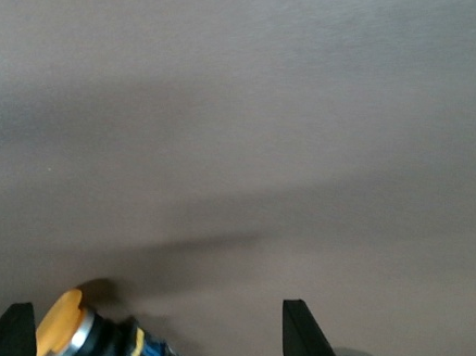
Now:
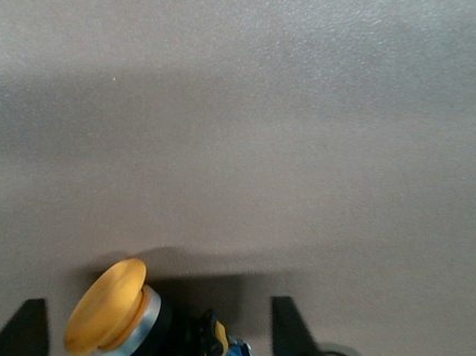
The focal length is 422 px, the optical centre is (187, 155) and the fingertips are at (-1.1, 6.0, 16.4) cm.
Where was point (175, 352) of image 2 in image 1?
[105, 351]
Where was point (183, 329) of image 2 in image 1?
[111, 335]
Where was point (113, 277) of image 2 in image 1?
[62, 302]
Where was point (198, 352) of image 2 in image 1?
[123, 350]
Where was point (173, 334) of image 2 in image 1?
[103, 339]
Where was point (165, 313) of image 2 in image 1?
[97, 325]
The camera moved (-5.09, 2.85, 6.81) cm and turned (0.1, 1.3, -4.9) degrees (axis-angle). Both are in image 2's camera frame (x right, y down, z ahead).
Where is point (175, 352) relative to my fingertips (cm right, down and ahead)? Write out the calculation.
Same point in image 1: (105, 351)
Lens distortion: small
Without the rotation = (105, 351) rotated by (-0.1, -1.3, 4.9) degrees = (78, 345)
Disparity in x = 78 - 175 = -97 px
Pixels from centre = 78 - 187 = -109 px
Depth = (focal length * move right - pixels from centre * move ahead) / disparity = (422 * (-5.09) - (-109) * 6.81) / (-97) = (-2147.98 - (-742.29)) / (-97) = -1405.69 / (-97) = 14.5 cm
Right of the camera = (x - centre x) * depth / focal length = (175 - 187) * 14.5 / 422 = -0.4 cm
Down from the camera = (y - centre y) * depth / focal length = (352 - 155) * 14.5 / 422 = 6.8 cm
Offset = (right, down, depth) - fingertips = (-0.4, 6.8, 14.5) - (-1.1, 6.0, 16.4) = (0.7, 0.8, -1.9) cm
Would closing now pinch that exact spot? yes
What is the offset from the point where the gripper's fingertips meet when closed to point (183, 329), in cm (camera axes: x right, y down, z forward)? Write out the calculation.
Same point in image 1: (111, 335)
Lens distortion: small
Without the rotation = (111, 335) rotated by (-0.1, -1.3, 4.9) degrees = (86, 329)
Disparity in x = 86 - 183 = -97 px
Pixels from centre = 86 - 187 = -101 px
Depth = (focal length * move right - pixels from centre * move ahead) / disparity = (422 * (-5.09) - (-101) * 6.81) / (-97) = (-2147.98 - (-687.81)) / (-97) = -1460.17 / (-97) = 15.1 cm
Right of the camera = (x - centre x) * depth / focal length = (183 - 187) * 15.1 / 422 = -0.1 cm
Down from the camera = (y - centre y) * depth / focal length = (329 - 155) * 15.1 / 422 = 6.2 cm
Offset = (right, down, depth) - fingertips = (-0.1, 6.2, 15.1) - (-1.1, 6.0, 16.4) = (1.0, 0.2, -1.3) cm
Would closing now pinch that exact spot? yes
